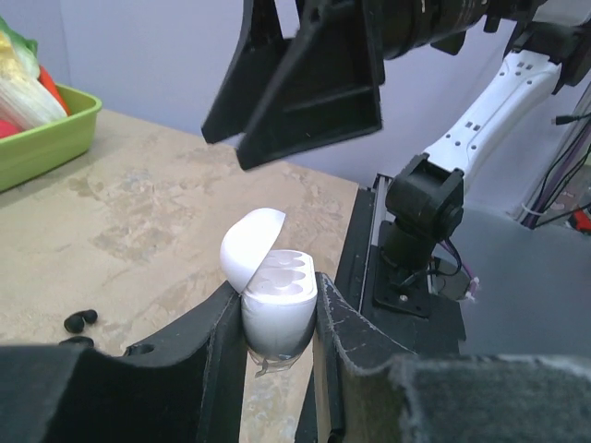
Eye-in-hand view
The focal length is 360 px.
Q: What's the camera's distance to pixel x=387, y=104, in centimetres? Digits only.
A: 68.1
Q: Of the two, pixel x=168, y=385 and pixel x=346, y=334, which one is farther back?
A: pixel x=346, y=334
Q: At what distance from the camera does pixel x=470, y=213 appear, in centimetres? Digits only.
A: 69.0
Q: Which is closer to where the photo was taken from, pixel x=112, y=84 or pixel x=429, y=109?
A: pixel x=429, y=109
